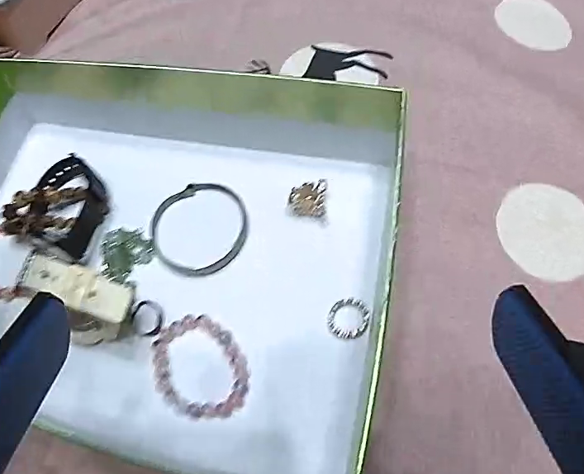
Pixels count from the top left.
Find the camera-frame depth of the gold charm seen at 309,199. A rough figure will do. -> 31cm
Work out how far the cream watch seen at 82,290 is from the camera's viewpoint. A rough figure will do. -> 24cm
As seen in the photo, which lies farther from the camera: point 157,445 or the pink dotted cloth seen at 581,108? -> The pink dotted cloth seen at 581,108
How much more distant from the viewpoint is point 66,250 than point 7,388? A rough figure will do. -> 20cm
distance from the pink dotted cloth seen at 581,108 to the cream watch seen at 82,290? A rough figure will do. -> 36cm
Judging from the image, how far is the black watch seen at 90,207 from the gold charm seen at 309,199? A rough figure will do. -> 14cm
